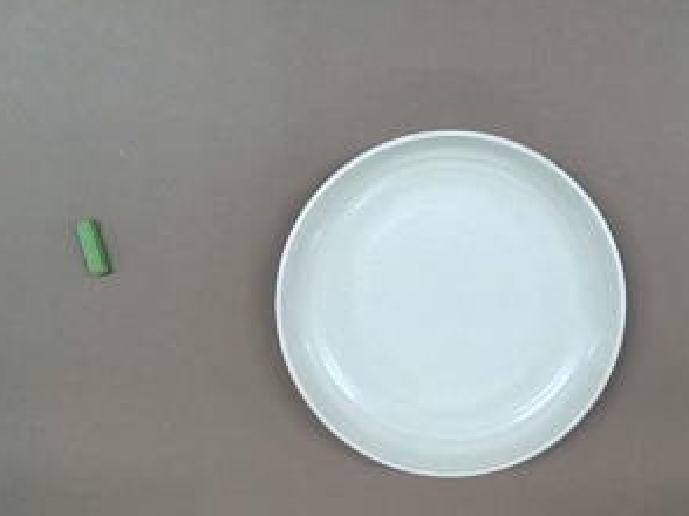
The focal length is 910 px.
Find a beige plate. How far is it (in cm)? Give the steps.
Position in the image: (451, 303)
Endpoints: (275, 304), (626, 304)
Span in the image = 626 - 275 = 351 px
Physical span ≈ 20.0 cm
Depth = focal length × physical span / span in the image = 910 × 20.0 / 351 = 51.9 cm
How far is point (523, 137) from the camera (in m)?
0.518
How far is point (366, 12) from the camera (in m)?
0.504
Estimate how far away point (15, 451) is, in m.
0.562
